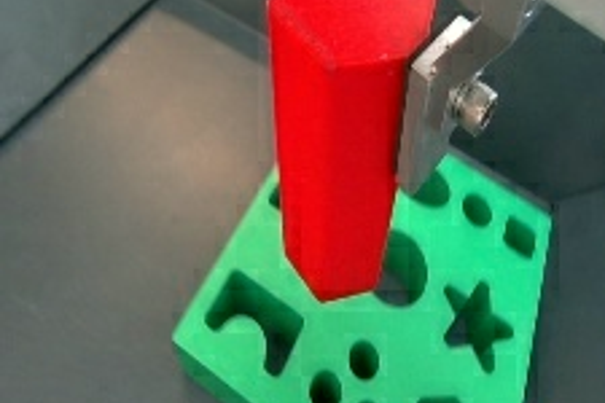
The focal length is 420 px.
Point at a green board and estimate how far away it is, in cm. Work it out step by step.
Position in the image: (404, 398)
Edge pixels: (191, 305), (528, 359)
Size in the image = sqrt((528 - 191)^2 + (359 - 305)^2) = 341 px
Actual size: about 24.8 cm
Depth = focal length * actual size / size in the image = 420 * 24.8 / 341 = 30.5 cm
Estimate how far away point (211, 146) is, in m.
0.423
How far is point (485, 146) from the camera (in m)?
0.453
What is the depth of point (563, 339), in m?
0.348
